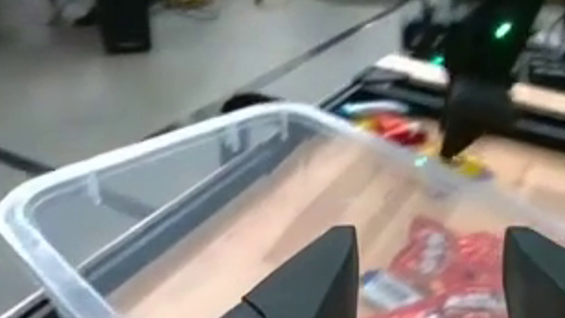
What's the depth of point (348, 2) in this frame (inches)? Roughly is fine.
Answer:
176 inches.
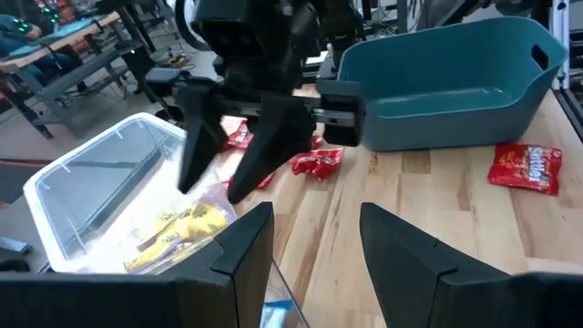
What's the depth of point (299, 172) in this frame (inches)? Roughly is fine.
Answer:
19 inches.
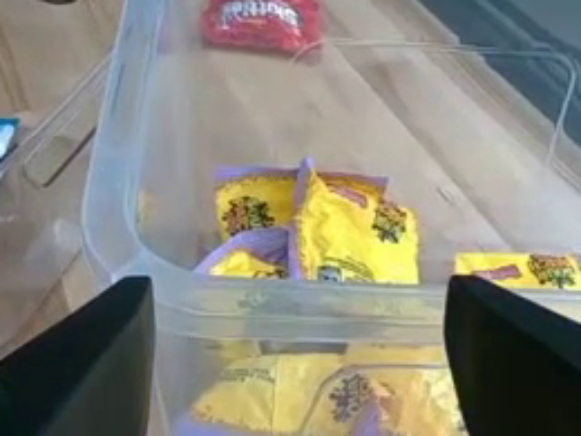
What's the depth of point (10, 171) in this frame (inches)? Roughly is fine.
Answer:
15 inches.
